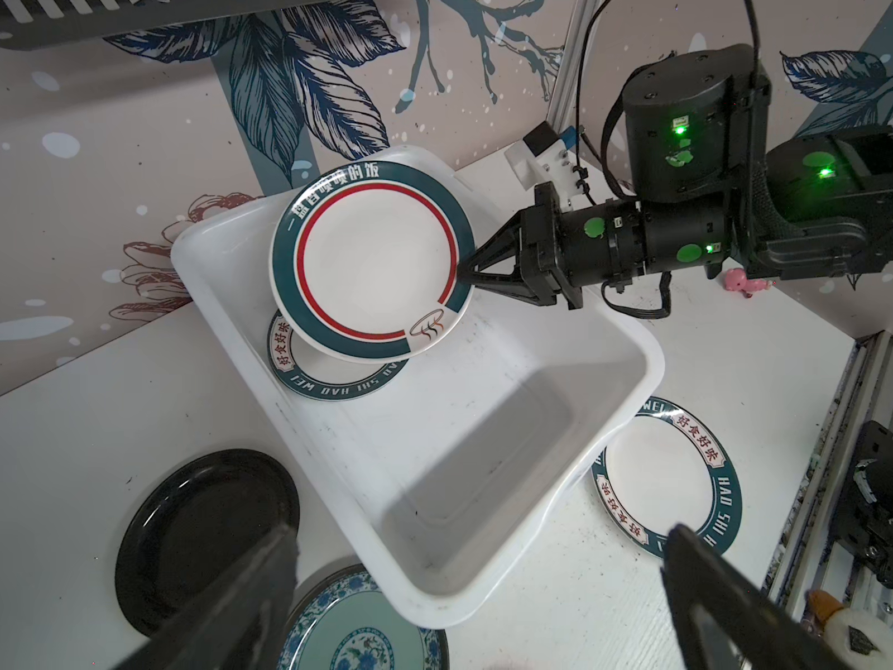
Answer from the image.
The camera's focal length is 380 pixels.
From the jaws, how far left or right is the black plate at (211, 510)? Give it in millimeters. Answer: 261 millimetres to the left
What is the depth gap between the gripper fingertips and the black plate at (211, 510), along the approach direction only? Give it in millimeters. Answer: Roughly 199 millimetres
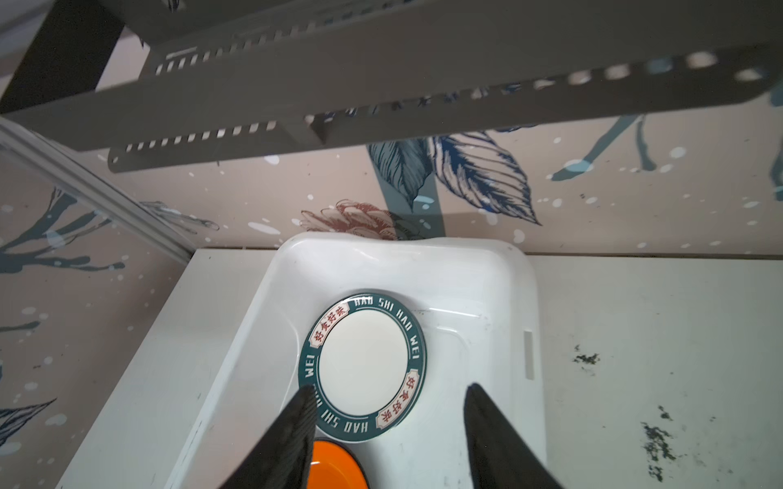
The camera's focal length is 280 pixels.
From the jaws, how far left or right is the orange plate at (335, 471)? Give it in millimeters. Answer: 63 millimetres to the left
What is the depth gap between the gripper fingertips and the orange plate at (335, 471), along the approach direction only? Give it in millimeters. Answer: Roughly 115 millimetres
